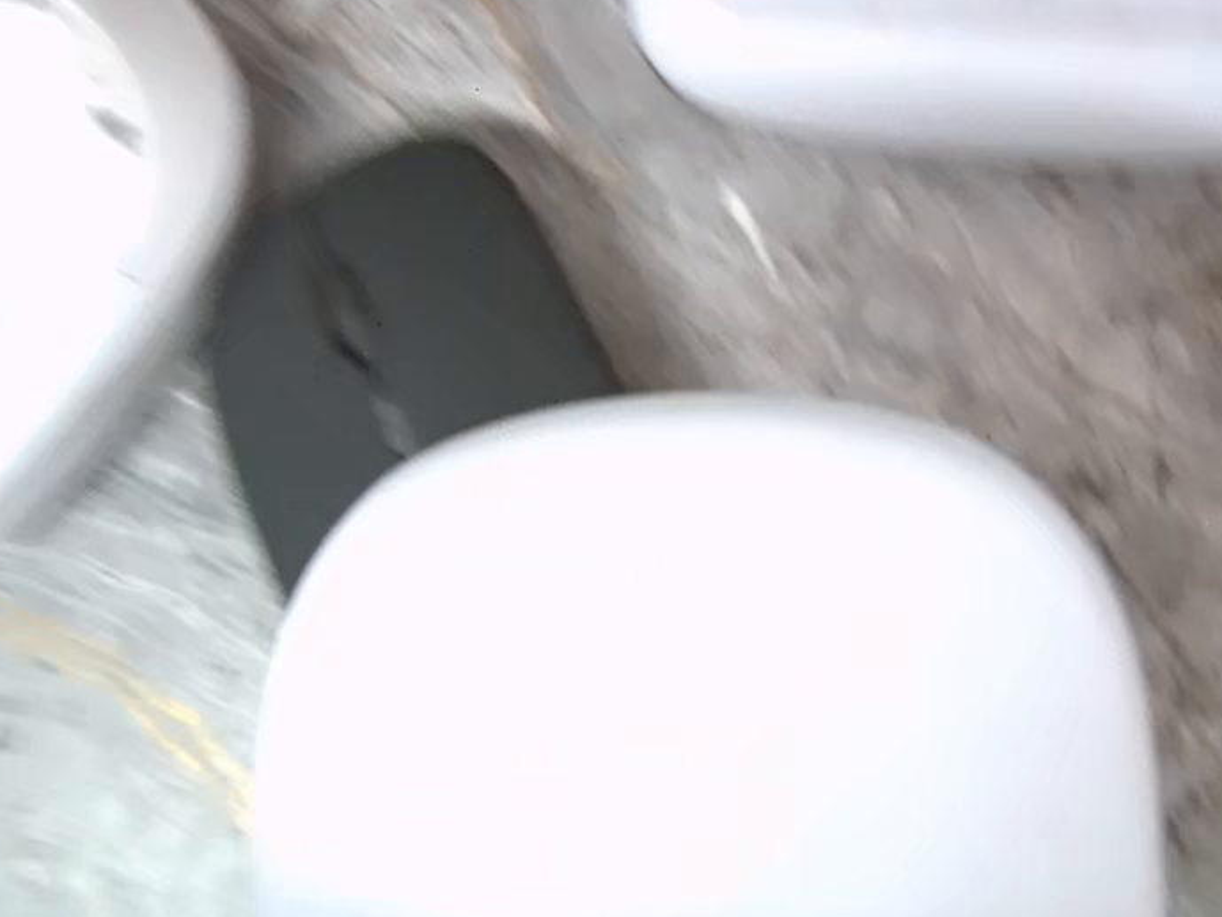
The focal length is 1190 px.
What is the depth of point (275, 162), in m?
0.20
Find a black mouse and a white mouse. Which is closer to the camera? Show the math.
Black mouse: at (398, 320), depth ~ 16.9 cm
White mouse: at (681, 593), depth ~ 7.2 cm
Depths: 7.2 < 16.9
Closer to the camera: white mouse
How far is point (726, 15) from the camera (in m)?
0.16
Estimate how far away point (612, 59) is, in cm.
19.1
